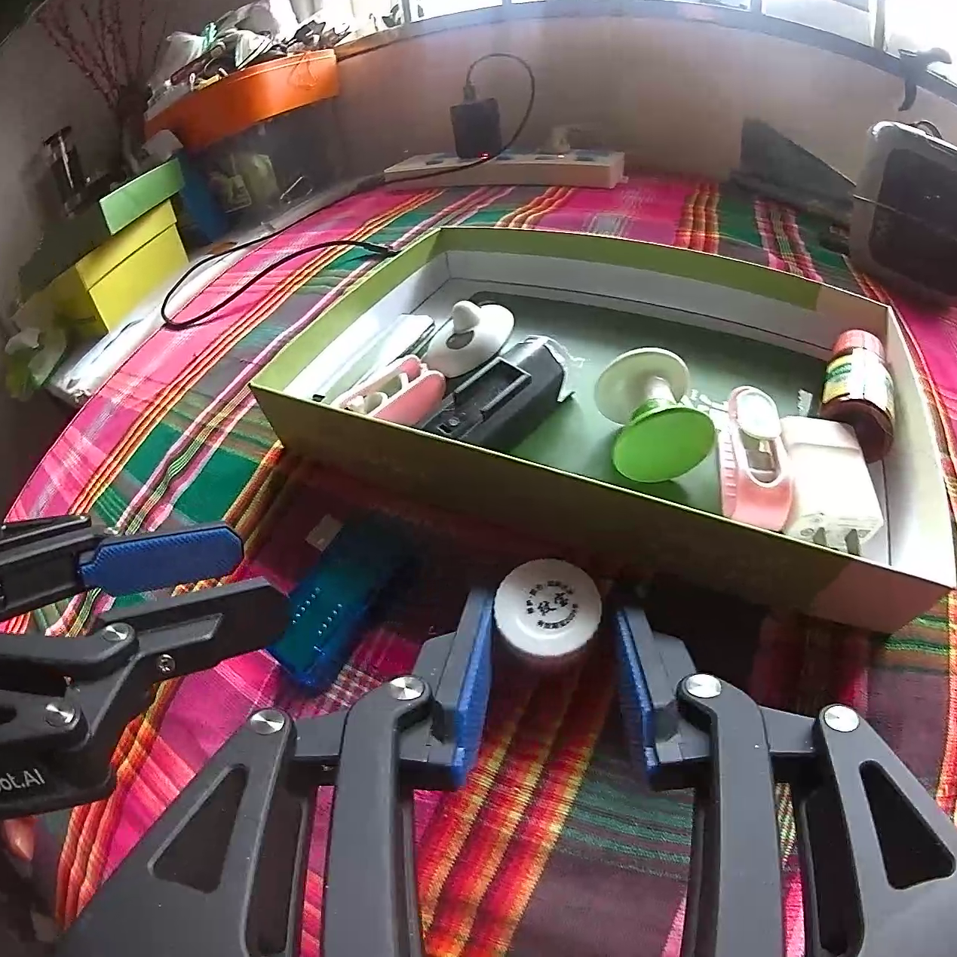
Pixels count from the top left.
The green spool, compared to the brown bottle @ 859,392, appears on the left side in the image.
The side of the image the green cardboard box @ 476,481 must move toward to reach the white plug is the right.
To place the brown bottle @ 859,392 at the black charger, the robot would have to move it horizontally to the left in the image.
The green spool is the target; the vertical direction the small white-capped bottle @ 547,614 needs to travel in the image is up.
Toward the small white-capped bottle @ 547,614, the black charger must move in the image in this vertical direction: down.
